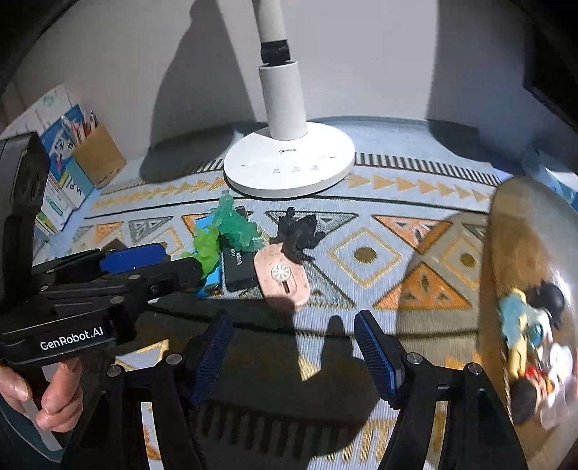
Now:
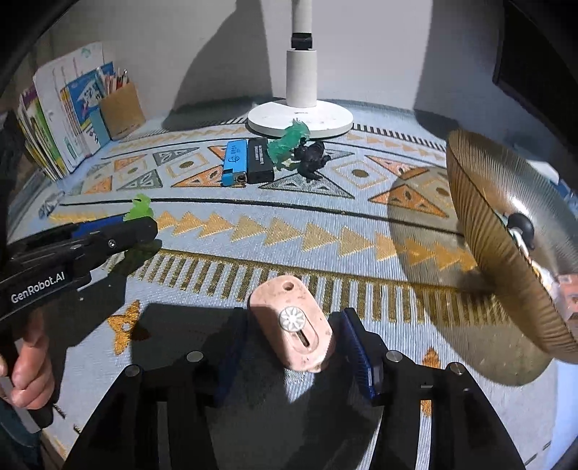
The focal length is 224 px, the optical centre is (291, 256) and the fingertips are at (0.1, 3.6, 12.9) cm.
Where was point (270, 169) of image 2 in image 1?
[250, 276]
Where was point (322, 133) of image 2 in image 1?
[315, 188]
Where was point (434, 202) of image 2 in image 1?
[456, 285]
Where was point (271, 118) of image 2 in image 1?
[251, 166]
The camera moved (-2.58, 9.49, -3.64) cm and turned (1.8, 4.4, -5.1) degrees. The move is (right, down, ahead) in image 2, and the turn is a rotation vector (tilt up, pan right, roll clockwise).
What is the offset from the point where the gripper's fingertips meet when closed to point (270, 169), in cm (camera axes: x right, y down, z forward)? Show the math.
Match in image 1: (250, 276)
Lens distortion: small
Corrected for the turn = (250, 276) rotated by (-1.8, -4.4, 5.1) degrees = (230, 279)
Disparity in y = 279 - 169 = 110 px
Pixels from centre = 279 - 256 = 23 px
Depth = (focal length · move down - pixels from centre · move ahead) / disparity = (224 · 9.49 - 23 · (-3.64)) / 110 = (2125.76 - (-83.72)) / 110 = 2209.48 / 110 = 20.1 cm
Right of the camera ≈ -2.0 cm
Down from the camera ≈ -8.3 cm
From the fingertips = (right, down, depth) - fingertips = (-2.0, -8.3, 20.1) - (0.1, 3.6, 12.9) = (-2.1, -11.9, 7.2) cm
Between the fingers? no
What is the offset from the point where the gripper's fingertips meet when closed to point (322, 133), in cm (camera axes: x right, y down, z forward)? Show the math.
Match in image 1: (315, 188)
Lens distortion: too large to triangulate
Depth by eye ≈ 24.7 cm
Right of the camera ≈ 3.9 cm
Down from the camera ≈ -15.3 cm
From the fingertips = (right, down, depth) - fingertips = (3.9, -15.3, 24.7) - (0.1, 3.6, 12.9) = (3.8, -18.9, 11.8) cm
Between the fingers? no
